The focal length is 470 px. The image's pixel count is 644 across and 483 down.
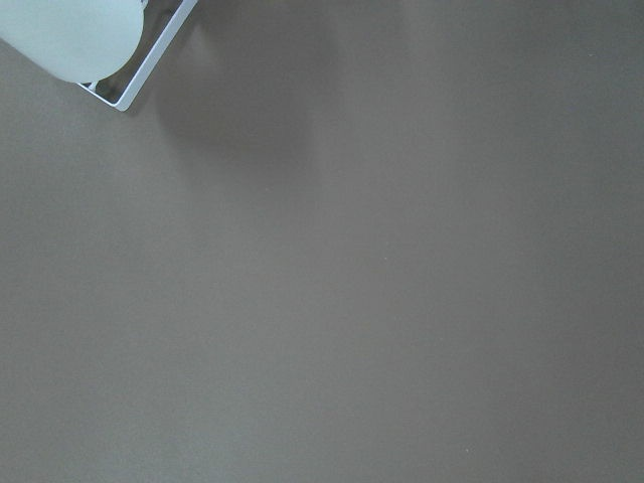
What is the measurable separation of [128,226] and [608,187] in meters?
0.358

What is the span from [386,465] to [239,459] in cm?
11.0

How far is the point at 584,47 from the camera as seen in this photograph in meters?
0.341

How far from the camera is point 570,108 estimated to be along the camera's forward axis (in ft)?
1.119

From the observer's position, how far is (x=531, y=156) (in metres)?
0.343

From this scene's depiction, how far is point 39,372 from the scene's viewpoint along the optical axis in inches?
14.28

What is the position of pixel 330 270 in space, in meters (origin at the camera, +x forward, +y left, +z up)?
(0.350, -0.006, -0.019)

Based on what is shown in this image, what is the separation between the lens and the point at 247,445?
1.156 feet

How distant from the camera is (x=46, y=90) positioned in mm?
365

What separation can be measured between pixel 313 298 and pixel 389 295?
5.7 cm

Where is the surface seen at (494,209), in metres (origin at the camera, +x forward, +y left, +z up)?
(0.344, -0.126, 0.025)

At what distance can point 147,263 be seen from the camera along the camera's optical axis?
1.177ft

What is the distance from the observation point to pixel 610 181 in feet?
1.112

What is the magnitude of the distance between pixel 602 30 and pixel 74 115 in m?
0.402

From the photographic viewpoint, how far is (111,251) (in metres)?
0.360

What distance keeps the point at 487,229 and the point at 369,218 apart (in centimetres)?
8.6

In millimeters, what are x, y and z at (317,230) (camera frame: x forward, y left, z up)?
(351, 4, 10)

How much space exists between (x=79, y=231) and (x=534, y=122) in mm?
353
